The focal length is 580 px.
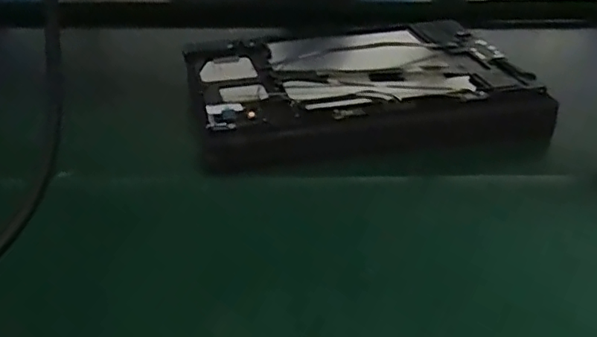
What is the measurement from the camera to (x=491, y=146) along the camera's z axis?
0.388 metres

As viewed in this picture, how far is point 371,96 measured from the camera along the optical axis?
40.0cm

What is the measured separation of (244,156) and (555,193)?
0.591ft

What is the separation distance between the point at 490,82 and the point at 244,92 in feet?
0.574

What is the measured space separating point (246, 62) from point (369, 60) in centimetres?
9.9

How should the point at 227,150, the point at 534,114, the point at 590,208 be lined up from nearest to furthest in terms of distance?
1. the point at 590,208
2. the point at 227,150
3. the point at 534,114

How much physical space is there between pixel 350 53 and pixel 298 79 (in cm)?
6.7

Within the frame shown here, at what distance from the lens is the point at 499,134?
0.388 meters

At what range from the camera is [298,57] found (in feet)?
1.496

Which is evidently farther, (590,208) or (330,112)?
(330,112)

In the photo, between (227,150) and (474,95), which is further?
(474,95)

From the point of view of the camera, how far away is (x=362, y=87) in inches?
16.34

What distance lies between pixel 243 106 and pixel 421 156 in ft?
0.400

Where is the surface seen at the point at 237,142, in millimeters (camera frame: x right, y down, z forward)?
(-38, -16, 356)

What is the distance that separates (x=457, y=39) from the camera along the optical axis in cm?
48.0

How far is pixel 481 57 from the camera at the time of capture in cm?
44.7

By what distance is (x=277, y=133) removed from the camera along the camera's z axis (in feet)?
1.187

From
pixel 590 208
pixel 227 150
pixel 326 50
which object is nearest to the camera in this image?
pixel 590 208

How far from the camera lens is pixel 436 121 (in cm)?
37.8

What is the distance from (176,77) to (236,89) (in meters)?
0.143

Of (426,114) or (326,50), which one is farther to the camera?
(326,50)

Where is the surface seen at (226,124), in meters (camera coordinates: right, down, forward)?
(-0.045, -0.027, 0.359)

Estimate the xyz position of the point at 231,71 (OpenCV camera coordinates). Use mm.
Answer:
(-51, -74, 441)
